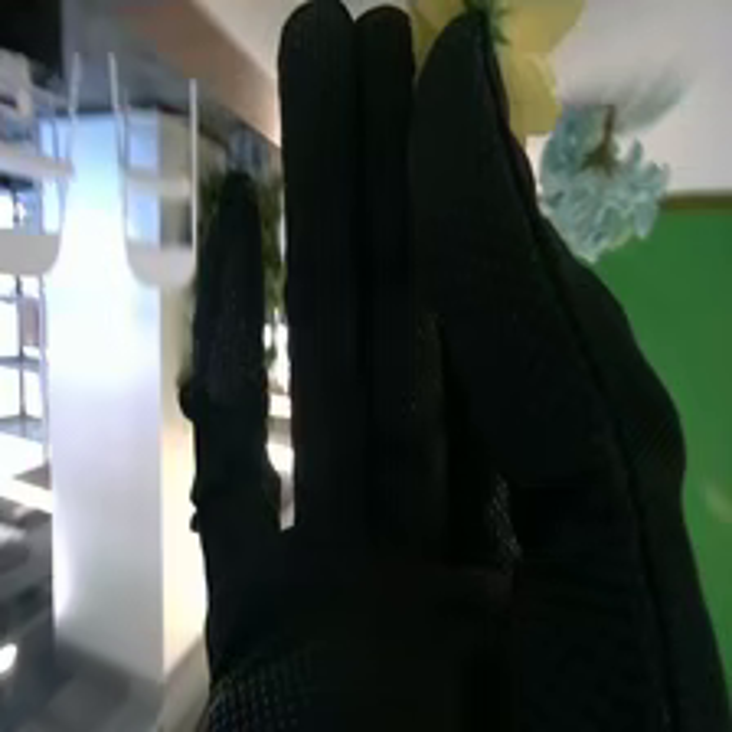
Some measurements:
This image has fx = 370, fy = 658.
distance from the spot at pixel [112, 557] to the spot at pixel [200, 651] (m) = 0.8
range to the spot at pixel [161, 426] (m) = 2.7
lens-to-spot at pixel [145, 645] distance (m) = 2.8
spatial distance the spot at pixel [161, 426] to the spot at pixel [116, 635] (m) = 1.0
